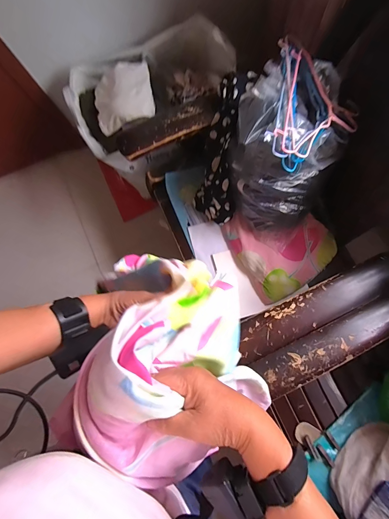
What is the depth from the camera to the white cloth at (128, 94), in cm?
91.3
